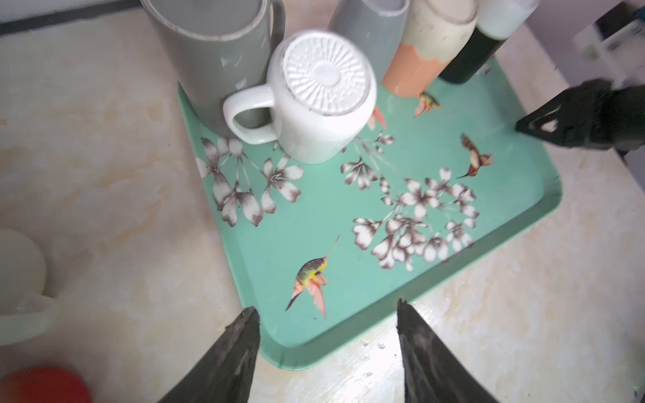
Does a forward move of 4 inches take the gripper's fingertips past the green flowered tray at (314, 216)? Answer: nope
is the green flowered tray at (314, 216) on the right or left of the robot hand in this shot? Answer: left
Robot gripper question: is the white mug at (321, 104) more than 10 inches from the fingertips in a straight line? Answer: nope
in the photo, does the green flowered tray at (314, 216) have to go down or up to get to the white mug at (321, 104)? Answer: up
